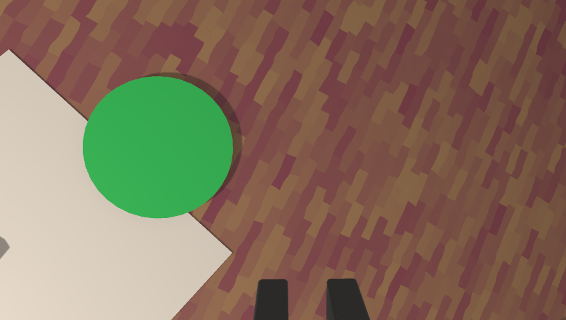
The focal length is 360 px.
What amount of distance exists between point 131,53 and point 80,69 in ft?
0.118

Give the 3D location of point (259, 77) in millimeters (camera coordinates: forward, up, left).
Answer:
(277, 64, 18)

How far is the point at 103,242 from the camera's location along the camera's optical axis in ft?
0.807

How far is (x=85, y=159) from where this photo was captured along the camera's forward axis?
0.242 meters

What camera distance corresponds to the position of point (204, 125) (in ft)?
0.857

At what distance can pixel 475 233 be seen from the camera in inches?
12.54

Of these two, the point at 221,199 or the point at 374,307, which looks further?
the point at 374,307

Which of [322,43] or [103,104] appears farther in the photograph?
[322,43]

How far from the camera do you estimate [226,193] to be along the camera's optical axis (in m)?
0.268

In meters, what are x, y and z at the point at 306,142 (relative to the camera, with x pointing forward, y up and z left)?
(0.284, 0.014, -0.019)

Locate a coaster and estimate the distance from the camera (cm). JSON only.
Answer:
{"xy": [157, 147], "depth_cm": 25.3}

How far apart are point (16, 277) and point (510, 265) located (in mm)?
395

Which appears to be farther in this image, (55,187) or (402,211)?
(402,211)

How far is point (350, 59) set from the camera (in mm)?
296

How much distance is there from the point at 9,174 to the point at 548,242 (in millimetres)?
448

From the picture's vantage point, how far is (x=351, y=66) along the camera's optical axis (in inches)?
11.66

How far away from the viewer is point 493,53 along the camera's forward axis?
33.1 cm

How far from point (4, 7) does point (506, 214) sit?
0.429 m
